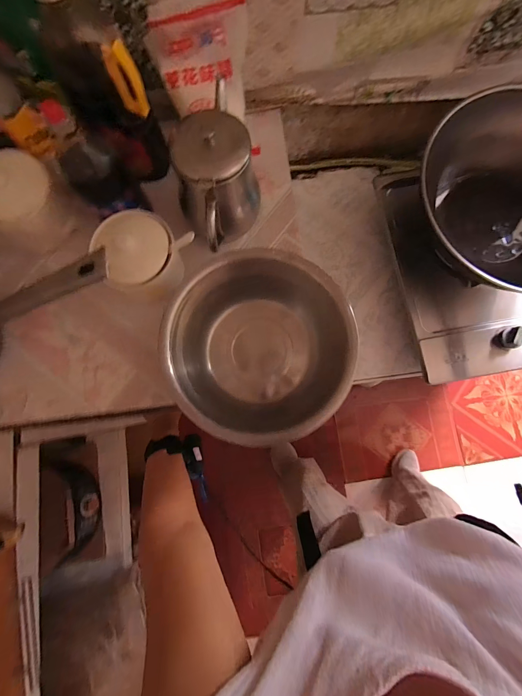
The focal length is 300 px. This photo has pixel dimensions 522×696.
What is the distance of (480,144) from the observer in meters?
0.506

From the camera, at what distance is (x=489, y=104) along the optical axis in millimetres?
463

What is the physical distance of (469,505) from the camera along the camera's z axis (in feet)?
3.811

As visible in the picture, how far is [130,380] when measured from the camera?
448 millimetres

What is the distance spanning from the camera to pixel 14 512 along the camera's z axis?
48.0 centimetres

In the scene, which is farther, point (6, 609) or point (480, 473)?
point (480, 473)

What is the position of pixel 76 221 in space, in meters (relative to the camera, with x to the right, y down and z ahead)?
(-0.289, -0.198, 0.466)

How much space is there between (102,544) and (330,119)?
1121mm

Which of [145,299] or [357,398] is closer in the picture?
[145,299]

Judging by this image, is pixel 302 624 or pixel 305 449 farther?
pixel 305 449

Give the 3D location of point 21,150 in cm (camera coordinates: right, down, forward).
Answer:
(-33.1, -27.3, 41.0)

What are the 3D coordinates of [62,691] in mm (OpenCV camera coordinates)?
(-412, 714, 617)

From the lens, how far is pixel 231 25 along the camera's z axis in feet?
1.314

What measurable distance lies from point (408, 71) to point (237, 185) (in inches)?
14.86

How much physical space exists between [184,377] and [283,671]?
0.289m

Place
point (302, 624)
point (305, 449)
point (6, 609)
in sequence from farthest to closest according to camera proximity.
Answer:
point (305, 449), point (6, 609), point (302, 624)

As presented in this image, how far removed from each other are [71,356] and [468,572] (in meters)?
0.558

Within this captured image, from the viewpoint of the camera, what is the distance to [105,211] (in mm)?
409

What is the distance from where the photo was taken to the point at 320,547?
53.9cm

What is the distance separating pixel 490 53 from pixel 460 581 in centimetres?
74.8

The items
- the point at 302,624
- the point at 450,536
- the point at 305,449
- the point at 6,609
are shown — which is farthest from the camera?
the point at 305,449

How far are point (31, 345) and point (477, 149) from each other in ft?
2.637

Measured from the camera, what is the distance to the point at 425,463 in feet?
4.003
